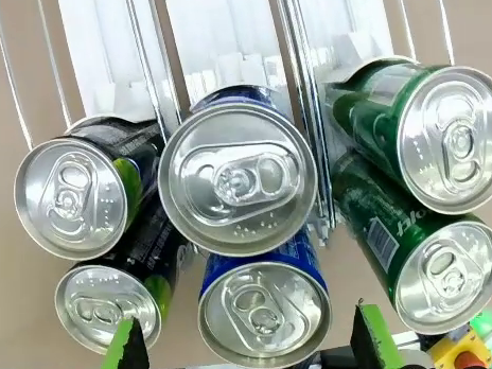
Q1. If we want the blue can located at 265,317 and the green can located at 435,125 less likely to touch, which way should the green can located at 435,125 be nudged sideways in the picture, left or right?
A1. Right.

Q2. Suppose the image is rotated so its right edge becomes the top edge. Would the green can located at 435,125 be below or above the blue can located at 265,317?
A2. Above.

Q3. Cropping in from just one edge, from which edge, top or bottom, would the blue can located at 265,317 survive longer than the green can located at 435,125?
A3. Top.

